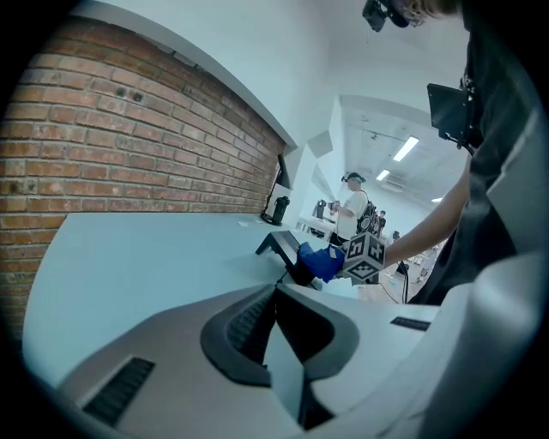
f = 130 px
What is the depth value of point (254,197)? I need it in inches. approx. 39.9 inches
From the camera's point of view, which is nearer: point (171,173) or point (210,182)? point (171,173)
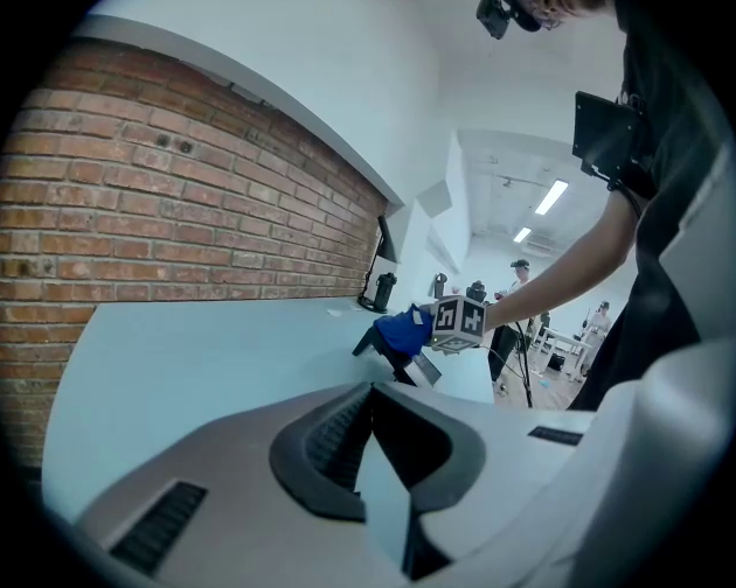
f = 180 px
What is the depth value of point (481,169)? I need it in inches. approx. 95.9 inches
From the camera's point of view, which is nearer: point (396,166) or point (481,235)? point (396,166)
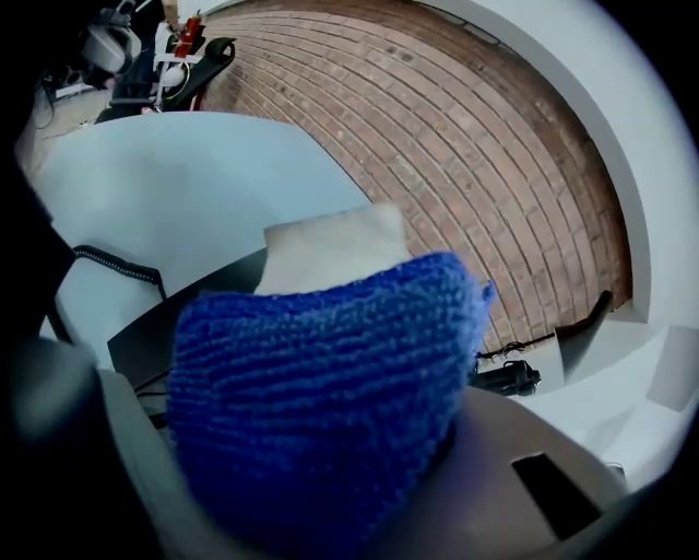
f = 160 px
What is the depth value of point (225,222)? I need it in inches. approx. 7.5 inches
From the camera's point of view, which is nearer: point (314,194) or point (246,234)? point (246,234)
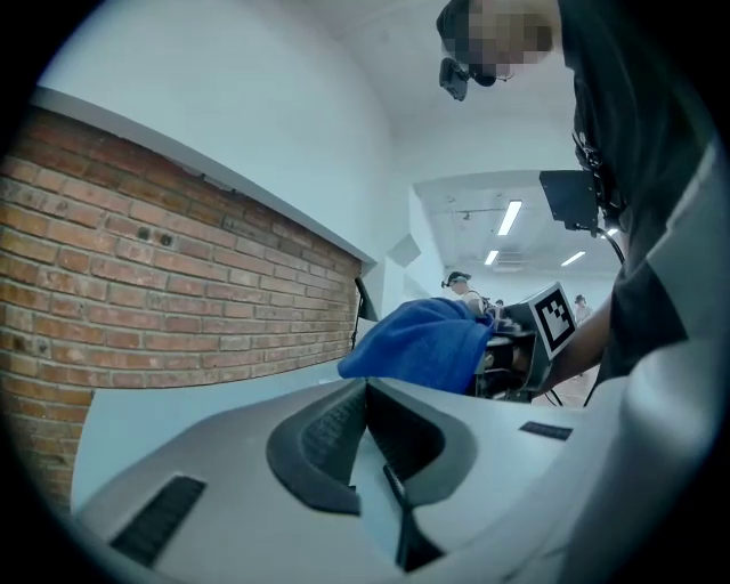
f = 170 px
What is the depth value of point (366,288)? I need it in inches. approx. 47.5 inches
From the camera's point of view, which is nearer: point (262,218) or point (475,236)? point (262,218)
